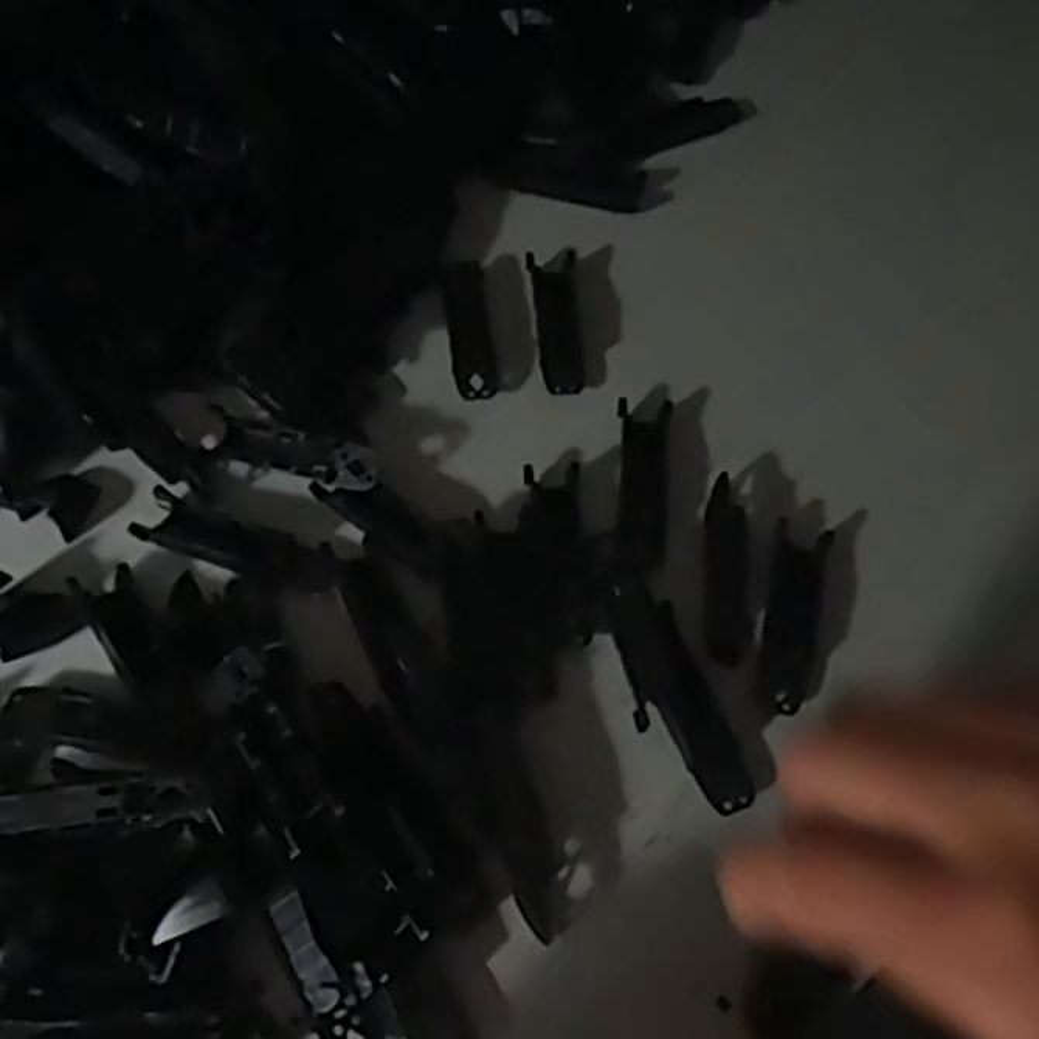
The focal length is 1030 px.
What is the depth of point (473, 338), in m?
0.378
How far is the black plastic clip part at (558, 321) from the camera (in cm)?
38.3
